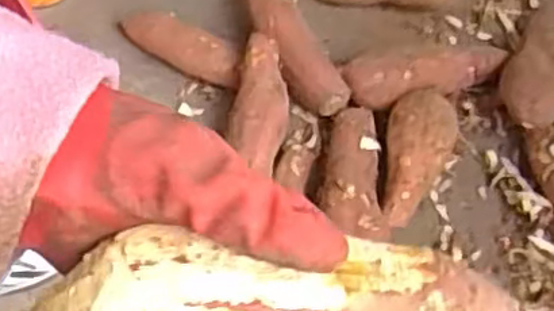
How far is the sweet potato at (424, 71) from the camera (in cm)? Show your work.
Opposite edges: (349, 87), (505, 51)
Real size ≈ 17.0 cm
Apparent size = sqrt((505 - 349)^2 + (87 - 51)^2) = 160 px
Focal length ≈ 800 px
Depth = focal length * real size / apparent size = 800 * 17.0 / 160 = 85.0 cm
